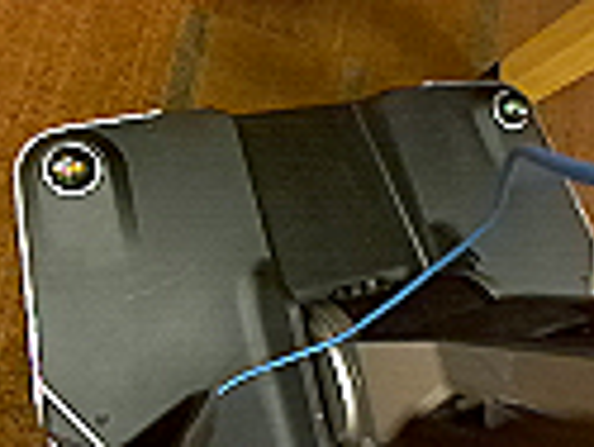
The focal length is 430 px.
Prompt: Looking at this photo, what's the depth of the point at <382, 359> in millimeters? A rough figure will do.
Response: 315

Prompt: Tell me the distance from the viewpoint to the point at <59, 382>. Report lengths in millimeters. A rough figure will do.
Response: 366

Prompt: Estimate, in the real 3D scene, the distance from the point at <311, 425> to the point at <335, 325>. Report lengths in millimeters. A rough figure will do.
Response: 100

